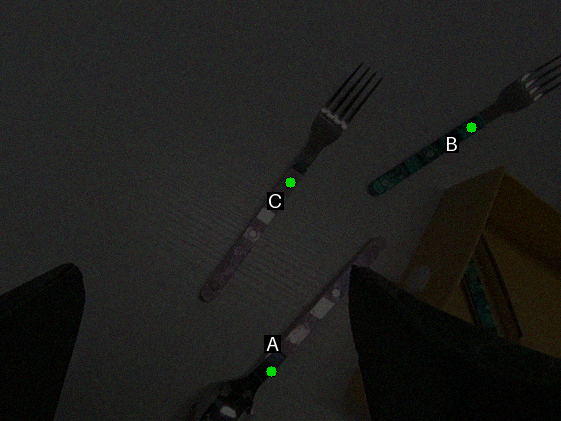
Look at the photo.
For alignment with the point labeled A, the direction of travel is right.
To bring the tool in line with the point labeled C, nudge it right.
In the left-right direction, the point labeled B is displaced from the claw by 199 mm to the right.
